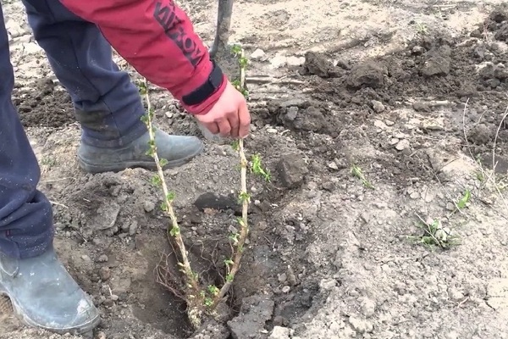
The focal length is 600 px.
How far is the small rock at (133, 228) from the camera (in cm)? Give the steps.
Edge pixels: (135, 220), (131, 235)
Real size: about 6.8 cm
Size in the image = sqrt((135 - 131)^2 + (235 - 220)^2) = 16 px
Depth = focal length * real size / size in the image = 600 * 6.8 / 16 = 255.0 cm
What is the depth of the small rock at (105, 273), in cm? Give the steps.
Edge pixels: (104, 266), (104, 280)
Real size: about 5.8 cm
Size in the image = 280 - 266 = 14 px
Depth = focal length * real size / size in the image = 600 * 5.8 / 14 = 248.6 cm
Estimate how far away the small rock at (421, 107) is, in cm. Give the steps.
Edge pixels: (412, 106), (430, 108)
Real size: about 9.3 cm
Size in the image = sqrt((430 - 412)^2 + (108 - 106)^2) = 18 px
Depth = focal length * real size / size in the image = 600 * 9.3 / 18 = 310.0 cm
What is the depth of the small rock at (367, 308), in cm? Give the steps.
Edge pixels: (368, 297), (368, 317)
Real size: about 6.8 cm
Size in the image = 317 - 297 = 20 px
Depth = focal length * real size / size in the image = 600 * 6.8 / 20 = 204.0 cm
